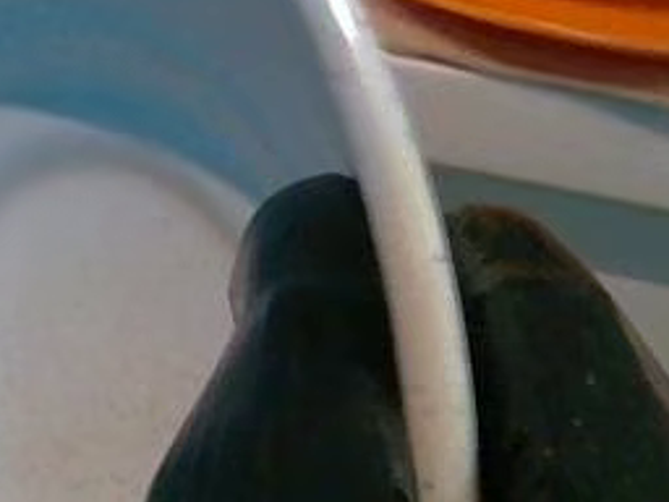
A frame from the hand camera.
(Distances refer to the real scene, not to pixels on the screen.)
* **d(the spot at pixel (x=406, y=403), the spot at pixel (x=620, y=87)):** 283 mm
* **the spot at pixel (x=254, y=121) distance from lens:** 114 mm
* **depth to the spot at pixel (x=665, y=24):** 345 mm
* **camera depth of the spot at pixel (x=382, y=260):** 67 mm
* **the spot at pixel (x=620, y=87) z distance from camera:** 329 mm
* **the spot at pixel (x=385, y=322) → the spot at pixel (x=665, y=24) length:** 306 mm
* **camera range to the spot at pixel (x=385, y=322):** 69 mm
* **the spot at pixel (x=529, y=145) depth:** 346 mm
